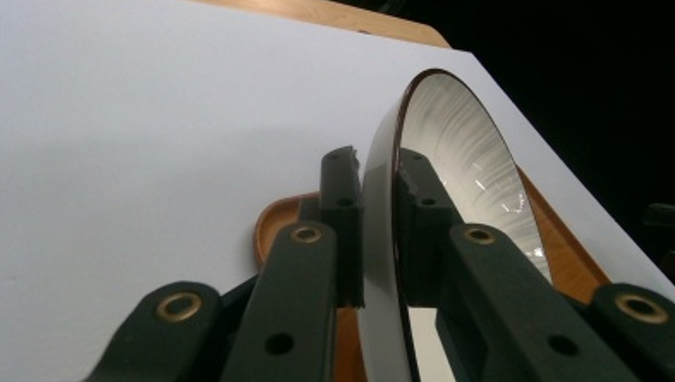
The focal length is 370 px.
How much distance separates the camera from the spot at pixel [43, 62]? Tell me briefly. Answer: I'd say 229 millimeters.
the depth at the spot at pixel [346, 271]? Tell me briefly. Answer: About 86 millimeters.
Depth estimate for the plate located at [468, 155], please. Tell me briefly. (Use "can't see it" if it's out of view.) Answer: Depth: 202 millimeters.
